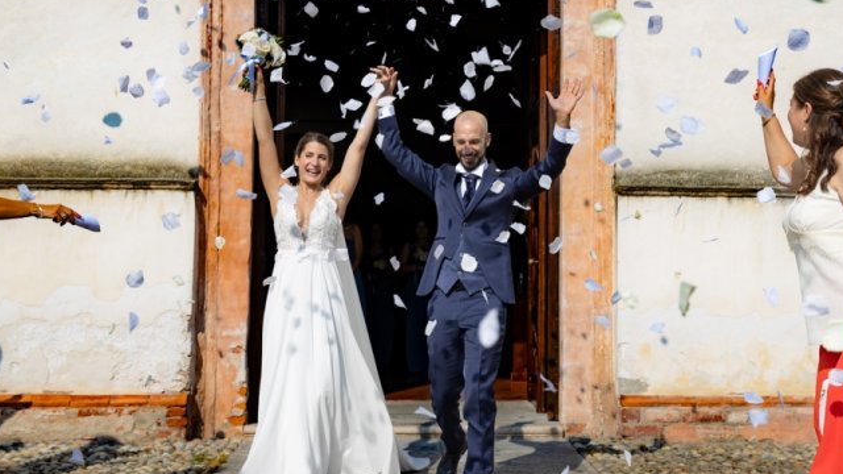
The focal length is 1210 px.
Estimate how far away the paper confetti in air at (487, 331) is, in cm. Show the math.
Opposite edges: (489, 309), (489, 348)
True span ≈ 19.3 cm
Apparent span = 348 - 309 = 39 px
Distance from the camera = focal length · true span / apparent span = 1210 · 19.3 / 39 = 598.8 cm
